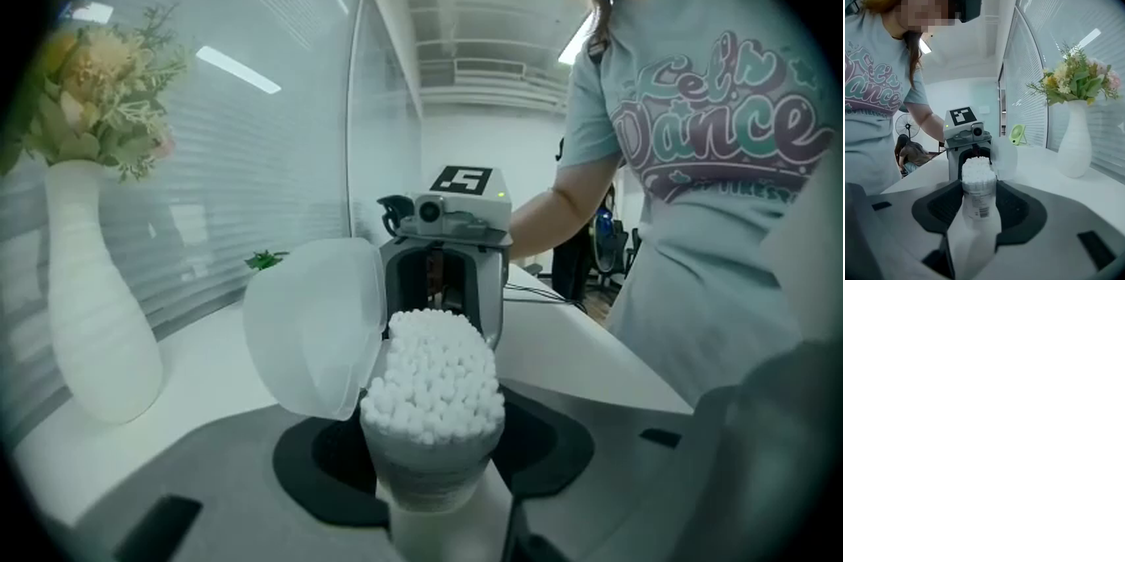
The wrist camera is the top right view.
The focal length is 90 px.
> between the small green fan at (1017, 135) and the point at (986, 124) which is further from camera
point at (986, 124)
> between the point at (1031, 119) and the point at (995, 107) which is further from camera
point at (995, 107)
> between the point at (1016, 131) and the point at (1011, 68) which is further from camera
point at (1011, 68)
